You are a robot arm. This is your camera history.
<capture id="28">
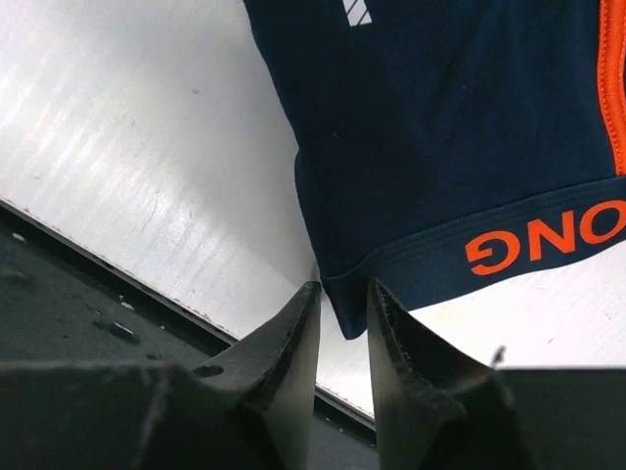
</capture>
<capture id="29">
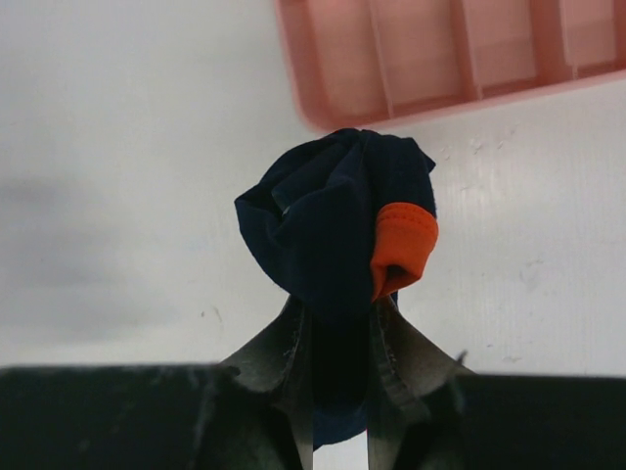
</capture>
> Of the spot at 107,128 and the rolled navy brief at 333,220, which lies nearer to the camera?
The rolled navy brief at 333,220
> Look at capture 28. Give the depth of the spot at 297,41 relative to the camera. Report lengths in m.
0.116 meters
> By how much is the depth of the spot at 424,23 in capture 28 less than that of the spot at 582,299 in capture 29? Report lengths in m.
0.255 meters
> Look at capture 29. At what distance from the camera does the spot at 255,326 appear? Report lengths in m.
0.444 meters
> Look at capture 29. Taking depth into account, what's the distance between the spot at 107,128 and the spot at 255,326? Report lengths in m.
0.242 meters
